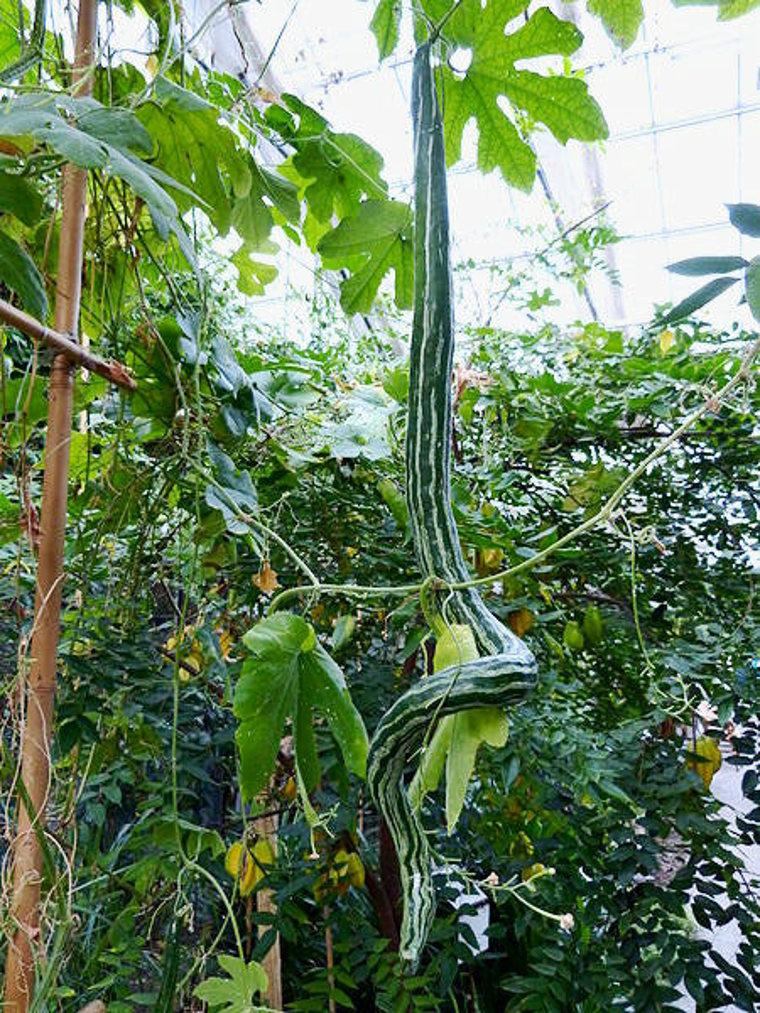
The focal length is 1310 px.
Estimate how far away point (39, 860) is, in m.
1.470
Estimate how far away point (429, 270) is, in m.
1.222
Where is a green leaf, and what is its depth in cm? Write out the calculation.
Position in the image: (456, 731)
Edge pixels: (450, 833), (468, 627)
Apparent size = √((468 − 450)² + (833 − 627)²) = 207 px
Physical size ≈ 18.8 cm
Depth = focal length × physical size ÷ apparent size = 1310 × 18.8 ÷ 207 = 119.0 cm
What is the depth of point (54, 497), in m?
1.523
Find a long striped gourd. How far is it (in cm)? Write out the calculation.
Position in the image: (434, 529)
Edge pixels: (414, 961), (428, 43)
Apparent size = √((428 − 414)² + (961 − 43)²) = 918 px
Physical size ≈ 85.7 cm
Depth = focal length × physical size ÷ apparent size = 1310 × 85.7 ÷ 918 = 122.3 cm
